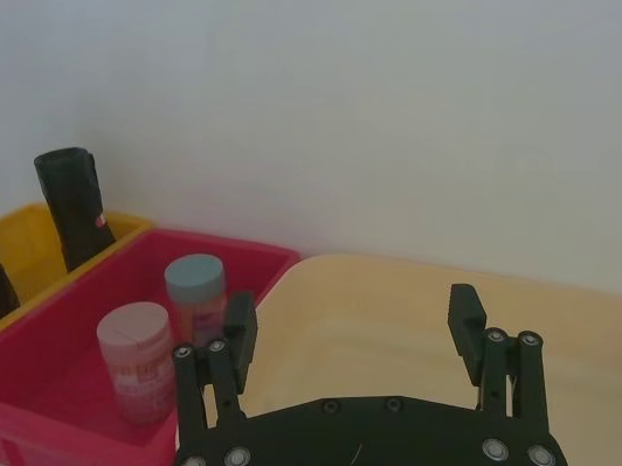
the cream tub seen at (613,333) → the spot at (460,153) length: 0.194 m
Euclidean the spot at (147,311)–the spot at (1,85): 0.365 m
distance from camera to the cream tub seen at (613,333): 0.364 m
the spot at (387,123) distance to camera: 0.377 m
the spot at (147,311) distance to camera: 0.353 m
